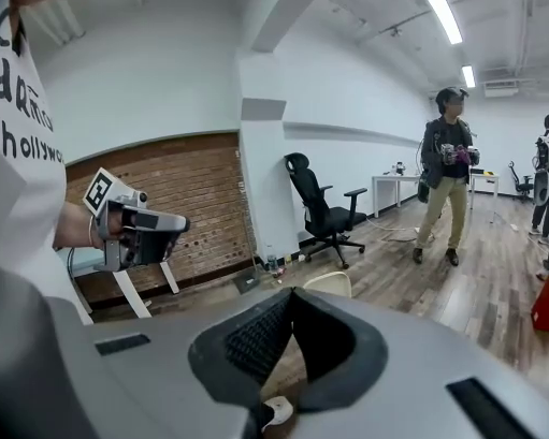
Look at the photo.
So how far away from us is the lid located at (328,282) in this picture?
0.50 metres.

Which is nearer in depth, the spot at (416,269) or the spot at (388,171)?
The spot at (416,269).

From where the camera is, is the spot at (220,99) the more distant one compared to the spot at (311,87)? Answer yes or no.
No.

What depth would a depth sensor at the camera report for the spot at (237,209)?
1.64 metres.

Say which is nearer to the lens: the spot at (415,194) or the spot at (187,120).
The spot at (187,120).

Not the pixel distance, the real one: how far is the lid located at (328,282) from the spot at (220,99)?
1.63 metres.

